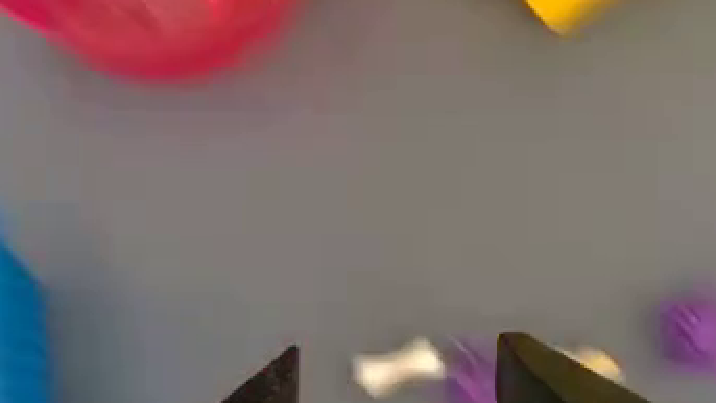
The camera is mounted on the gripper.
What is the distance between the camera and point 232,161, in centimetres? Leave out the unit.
22.1
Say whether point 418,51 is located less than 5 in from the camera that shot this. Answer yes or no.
no
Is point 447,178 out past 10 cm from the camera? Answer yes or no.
yes
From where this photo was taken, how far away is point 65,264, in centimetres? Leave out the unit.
20.9
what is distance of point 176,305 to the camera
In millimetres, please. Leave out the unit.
208
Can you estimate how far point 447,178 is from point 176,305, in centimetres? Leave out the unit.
9.6
